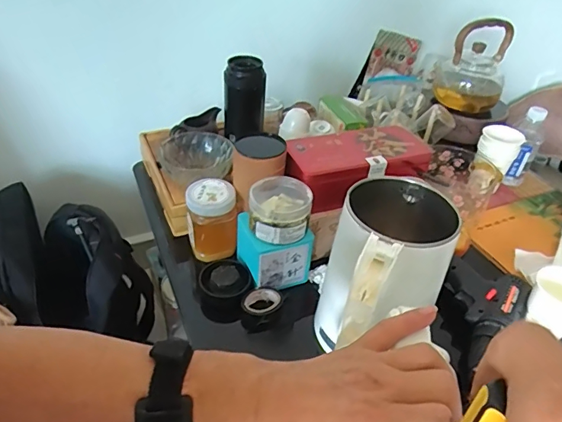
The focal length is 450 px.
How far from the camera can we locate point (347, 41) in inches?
44.61

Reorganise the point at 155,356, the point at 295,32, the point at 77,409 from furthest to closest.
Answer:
the point at 295,32, the point at 155,356, the point at 77,409

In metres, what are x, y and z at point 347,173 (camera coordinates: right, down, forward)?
(0.094, -0.052, 0.632)

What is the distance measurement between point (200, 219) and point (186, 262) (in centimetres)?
13.8

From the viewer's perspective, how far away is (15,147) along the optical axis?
45.55 inches

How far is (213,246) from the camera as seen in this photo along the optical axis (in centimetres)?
71.5

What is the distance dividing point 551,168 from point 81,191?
128.7cm

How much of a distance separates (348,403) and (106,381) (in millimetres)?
151

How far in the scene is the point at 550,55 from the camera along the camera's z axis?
1390 millimetres

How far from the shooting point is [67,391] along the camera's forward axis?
0.877 feet

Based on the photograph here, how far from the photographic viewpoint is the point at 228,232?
712 millimetres

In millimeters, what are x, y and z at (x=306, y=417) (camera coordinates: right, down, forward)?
(16, 131, 285)

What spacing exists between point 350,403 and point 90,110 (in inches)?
37.55

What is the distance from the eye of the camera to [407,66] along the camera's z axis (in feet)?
3.868

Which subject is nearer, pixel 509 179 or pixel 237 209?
pixel 237 209

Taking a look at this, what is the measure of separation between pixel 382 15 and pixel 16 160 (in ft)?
3.365

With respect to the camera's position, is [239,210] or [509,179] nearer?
[239,210]

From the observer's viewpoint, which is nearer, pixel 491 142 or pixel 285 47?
pixel 491 142

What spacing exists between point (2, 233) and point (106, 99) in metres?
0.366

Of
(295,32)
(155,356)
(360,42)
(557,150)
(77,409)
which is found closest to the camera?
(77,409)

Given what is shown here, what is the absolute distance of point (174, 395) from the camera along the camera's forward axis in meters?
0.286

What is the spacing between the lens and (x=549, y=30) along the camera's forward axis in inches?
51.68

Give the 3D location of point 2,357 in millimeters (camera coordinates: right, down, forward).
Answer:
(-164, 86, 265)
